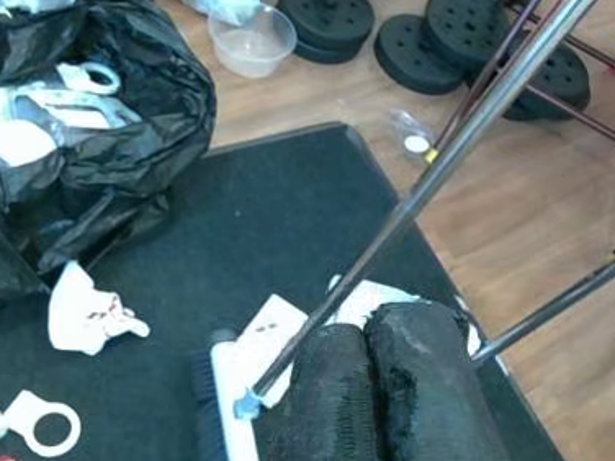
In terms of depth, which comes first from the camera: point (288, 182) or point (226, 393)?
point (226, 393)
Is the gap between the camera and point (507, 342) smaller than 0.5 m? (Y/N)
N.
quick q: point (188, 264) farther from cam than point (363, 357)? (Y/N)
Y.
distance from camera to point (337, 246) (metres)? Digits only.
1.023
